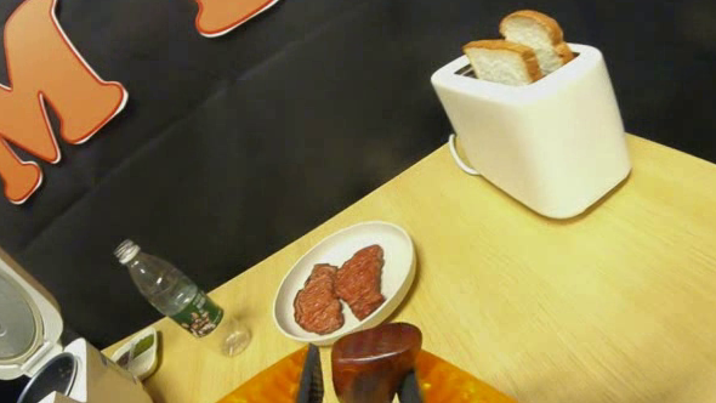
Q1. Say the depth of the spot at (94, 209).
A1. 58.6 cm

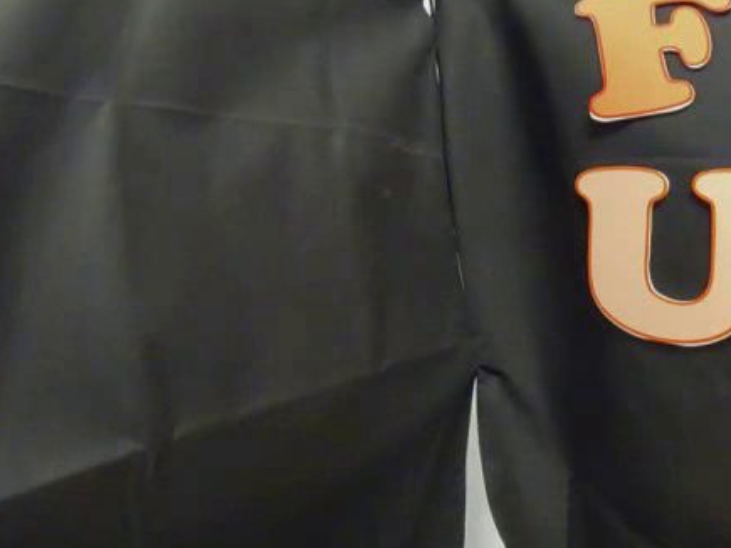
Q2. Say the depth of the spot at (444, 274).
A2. 94.3 cm

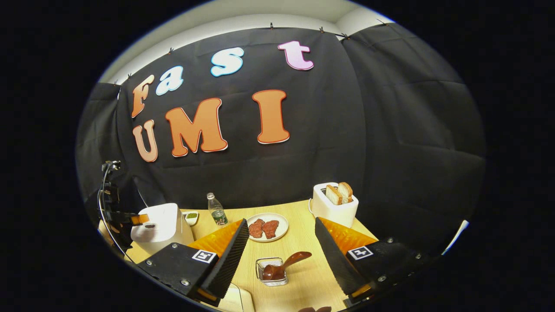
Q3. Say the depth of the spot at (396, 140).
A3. 52.2 cm

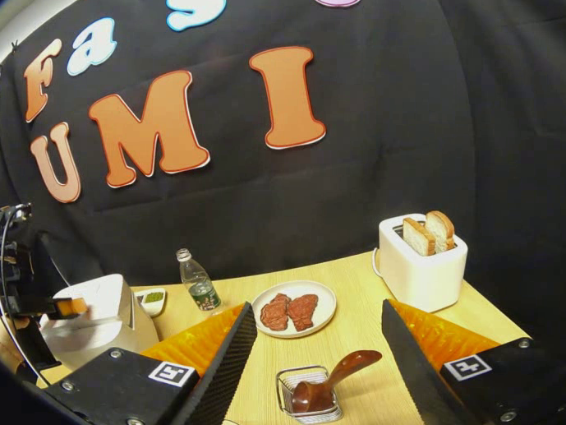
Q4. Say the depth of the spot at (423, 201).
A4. 71.1 cm

